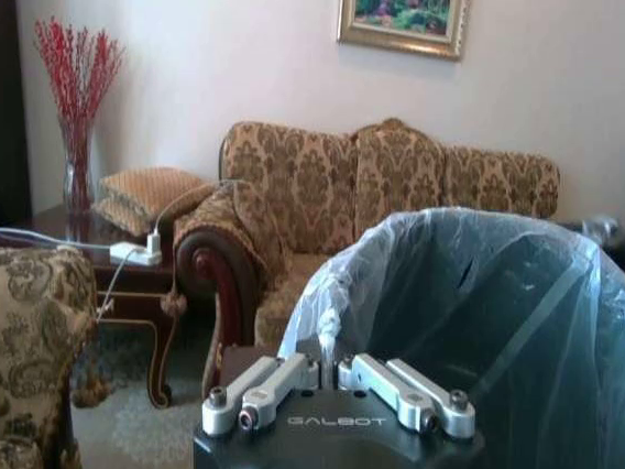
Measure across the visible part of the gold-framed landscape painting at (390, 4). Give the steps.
Real size ≈ 81.3 cm
Edges: (341, 1), (466, 11)
Size in pixels = sqrt((466 - 341)^2 + (11 - 1)^2) = 125 px
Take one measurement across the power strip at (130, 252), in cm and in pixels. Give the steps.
Real size ≈ 22.8 cm
Edges: (110, 248), (161, 260)
Size in pixels = sqrt((161 - 110)^2 + (260 - 248)^2) = 52 px
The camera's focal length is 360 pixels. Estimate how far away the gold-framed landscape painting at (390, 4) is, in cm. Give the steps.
Depth = focal length * real size / size in pixels = 360 * 81.3 / 125 = 234.1 cm
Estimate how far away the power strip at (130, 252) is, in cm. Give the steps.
Depth = focal length * real size / size in pixels = 360 * 22.8 / 52 = 157.8 cm
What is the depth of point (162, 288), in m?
1.471
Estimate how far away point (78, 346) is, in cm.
81.9
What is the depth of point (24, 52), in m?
2.021
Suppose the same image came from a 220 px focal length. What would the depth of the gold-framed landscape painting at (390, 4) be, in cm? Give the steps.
Depth = focal length * real size / size in pixels = 220 * 81.3 / 125 = 143.1 cm
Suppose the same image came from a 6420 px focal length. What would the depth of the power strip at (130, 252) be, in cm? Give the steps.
Depth = focal length * real size / size in pixels = 6420 * 22.8 / 52 = 2814.9 cm
